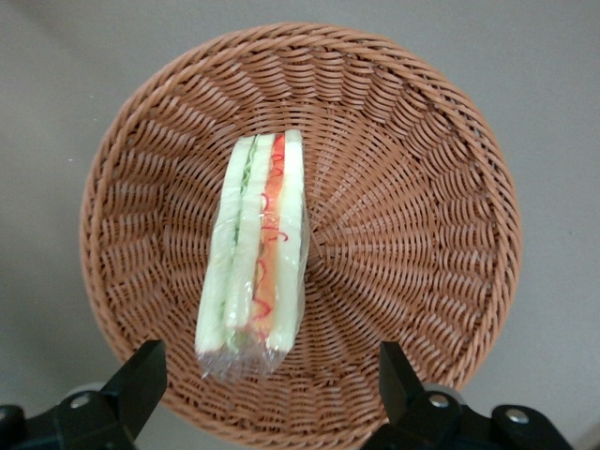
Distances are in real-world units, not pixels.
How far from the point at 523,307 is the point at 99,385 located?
0.370 m

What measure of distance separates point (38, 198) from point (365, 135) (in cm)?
26.8

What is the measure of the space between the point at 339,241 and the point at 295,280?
0.096 metres

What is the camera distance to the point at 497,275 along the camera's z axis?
235 mm

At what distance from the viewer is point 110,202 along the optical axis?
24.6cm

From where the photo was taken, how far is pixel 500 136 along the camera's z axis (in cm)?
27.8

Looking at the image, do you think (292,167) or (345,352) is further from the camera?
(345,352)

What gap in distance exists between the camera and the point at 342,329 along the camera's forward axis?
29.1 centimetres

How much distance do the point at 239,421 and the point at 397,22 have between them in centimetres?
32.0

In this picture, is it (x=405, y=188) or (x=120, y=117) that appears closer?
(x=120, y=117)

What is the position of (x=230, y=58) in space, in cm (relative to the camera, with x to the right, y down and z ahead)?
(-4.4, -10.5, 22.2)

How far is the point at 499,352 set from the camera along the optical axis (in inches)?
12.10

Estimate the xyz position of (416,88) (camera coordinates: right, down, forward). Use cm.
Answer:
(7.1, -8.8, 22.5)

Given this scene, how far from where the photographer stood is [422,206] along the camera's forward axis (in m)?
0.272

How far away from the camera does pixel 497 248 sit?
23.6cm

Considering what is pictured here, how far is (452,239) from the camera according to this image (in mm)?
267

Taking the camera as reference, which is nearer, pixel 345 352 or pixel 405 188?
pixel 405 188

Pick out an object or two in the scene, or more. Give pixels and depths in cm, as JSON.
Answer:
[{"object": "plastic-wrapped sandwich", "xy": [253, 254], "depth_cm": 19.2}]
